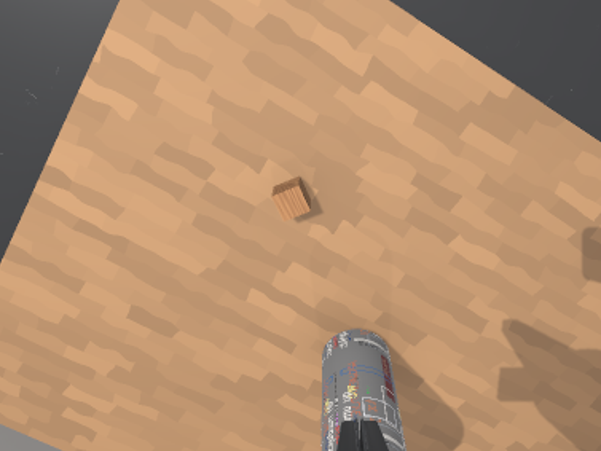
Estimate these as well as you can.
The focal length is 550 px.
Camera distance of the can located at (359,394)? Roughly is fine.
I'd estimate 36 centimetres.

In this picture, how far from the camera is the block located at (290,198)? Roughly is fine.
37 centimetres.

in the picture how much farther away the point at (369,303) is than the point at (177,62)
Roughly is fine.
by 7 centimetres

